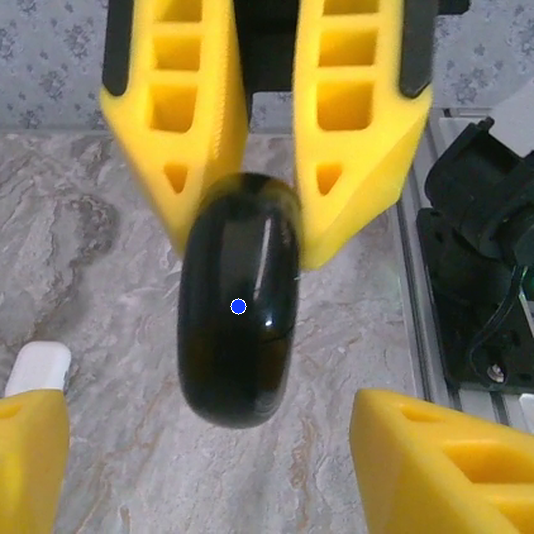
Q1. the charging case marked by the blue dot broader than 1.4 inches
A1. No.

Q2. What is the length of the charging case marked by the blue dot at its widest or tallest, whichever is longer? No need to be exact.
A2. 2 inches.

